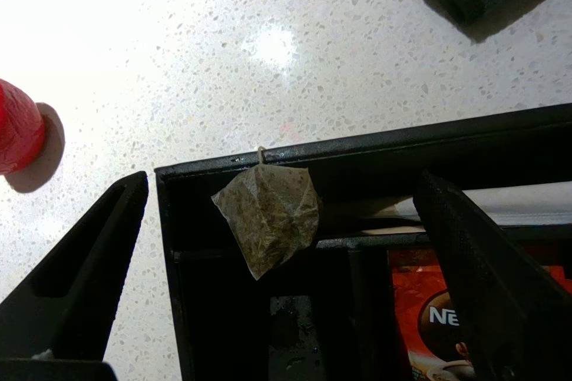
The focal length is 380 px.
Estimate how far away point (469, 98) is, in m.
0.213
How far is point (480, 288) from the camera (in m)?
0.085
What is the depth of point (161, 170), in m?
0.162
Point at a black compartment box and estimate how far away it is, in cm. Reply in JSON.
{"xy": [405, 136], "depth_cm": 13.1}
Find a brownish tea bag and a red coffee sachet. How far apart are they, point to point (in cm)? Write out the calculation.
Brownish tea bag: at (265, 222), depth ≈ 14.0 cm
Red coffee sachet: at (423, 316), depth ≈ 16.0 cm
Gap in the image plane ≈ 7.9 cm
Depth gap = 16.0 − 14.0 = 2.0 cm
Total distance = √(gap in the image plane² + depth gap²) = √(7.9² + 2.0²) = 8.1 cm
